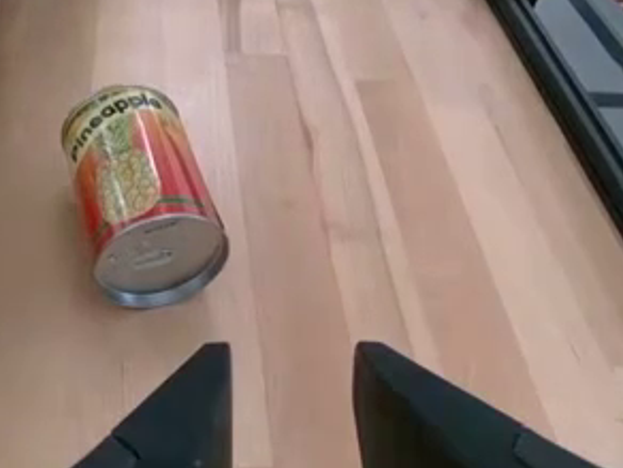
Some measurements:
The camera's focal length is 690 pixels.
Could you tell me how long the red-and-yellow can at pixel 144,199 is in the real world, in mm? 116
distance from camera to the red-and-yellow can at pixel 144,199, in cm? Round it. 32
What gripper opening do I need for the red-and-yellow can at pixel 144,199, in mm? 61
